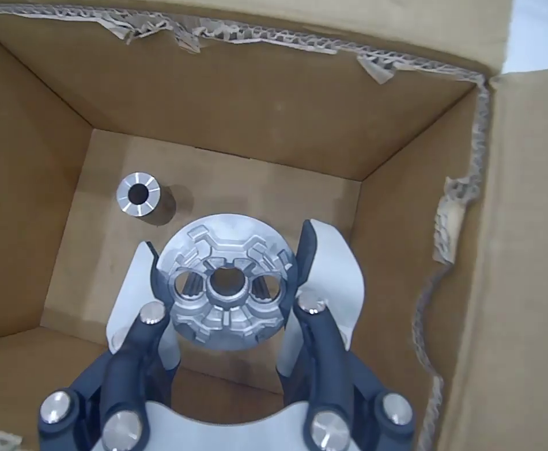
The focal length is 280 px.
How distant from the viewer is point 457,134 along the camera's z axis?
15.1cm

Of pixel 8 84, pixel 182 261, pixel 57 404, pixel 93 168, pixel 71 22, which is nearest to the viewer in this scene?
pixel 57 404

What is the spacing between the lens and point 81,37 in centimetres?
15.2

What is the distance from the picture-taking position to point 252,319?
0.110 meters

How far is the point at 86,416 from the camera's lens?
0.064m

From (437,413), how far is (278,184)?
209mm

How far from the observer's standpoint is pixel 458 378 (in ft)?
0.390

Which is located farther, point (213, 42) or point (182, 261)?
point (213, 42)

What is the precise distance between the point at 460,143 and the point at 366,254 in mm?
112

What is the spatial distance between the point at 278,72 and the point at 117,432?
0.564 feet

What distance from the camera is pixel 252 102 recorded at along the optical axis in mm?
192

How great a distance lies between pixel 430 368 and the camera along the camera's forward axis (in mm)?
132

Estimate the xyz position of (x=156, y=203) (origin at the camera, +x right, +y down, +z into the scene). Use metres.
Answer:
(-0.099, -0.016, 0.222)

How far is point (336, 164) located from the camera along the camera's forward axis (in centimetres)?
26.1

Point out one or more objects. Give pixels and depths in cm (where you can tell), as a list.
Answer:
- small metal cylinder [139,198]: 23.4 cm
- round cast-metal hub [226,290]

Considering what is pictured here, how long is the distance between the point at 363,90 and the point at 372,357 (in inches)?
6.40

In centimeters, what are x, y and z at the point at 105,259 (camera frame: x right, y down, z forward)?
(-17.1, 3.8, 26.2)

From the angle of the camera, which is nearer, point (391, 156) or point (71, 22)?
point (71, 22)
